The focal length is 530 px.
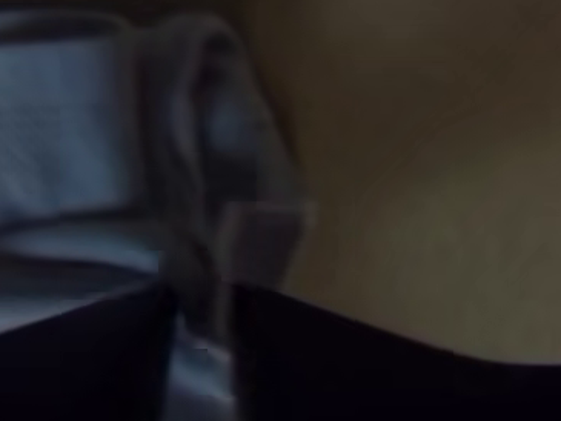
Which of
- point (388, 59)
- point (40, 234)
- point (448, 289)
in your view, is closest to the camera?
point (40, 234)

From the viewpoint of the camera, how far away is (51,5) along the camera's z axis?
4.22 inches

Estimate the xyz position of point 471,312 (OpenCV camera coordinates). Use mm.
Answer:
(59, 32, 153)

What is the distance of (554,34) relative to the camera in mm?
121

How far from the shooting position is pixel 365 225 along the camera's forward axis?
13.7cm

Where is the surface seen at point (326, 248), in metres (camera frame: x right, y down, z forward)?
(0.012, 0.010, 0.139)

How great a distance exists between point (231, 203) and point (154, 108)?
24 mm

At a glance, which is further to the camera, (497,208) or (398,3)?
(497,208)

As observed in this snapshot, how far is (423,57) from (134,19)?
69mm

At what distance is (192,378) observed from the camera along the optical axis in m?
0.111

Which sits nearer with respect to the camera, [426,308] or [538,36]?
[538,36]

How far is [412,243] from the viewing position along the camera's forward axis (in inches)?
5.55

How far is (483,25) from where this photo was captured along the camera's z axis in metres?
0.119

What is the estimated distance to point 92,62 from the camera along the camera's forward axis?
3.58 inches

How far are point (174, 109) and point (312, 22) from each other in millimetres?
41

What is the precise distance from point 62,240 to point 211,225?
0.030 m

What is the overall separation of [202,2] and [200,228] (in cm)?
5.1

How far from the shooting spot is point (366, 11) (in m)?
0.115

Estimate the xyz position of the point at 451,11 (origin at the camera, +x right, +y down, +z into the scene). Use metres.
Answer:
(0.042, -0.047, 0.117)

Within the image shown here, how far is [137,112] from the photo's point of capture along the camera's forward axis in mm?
96

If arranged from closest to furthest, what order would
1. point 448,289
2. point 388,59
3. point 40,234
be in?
point 40,234
point 388,59
point 448,289

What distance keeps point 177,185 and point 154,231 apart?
0.034ft

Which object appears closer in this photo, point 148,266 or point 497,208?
point 148,266
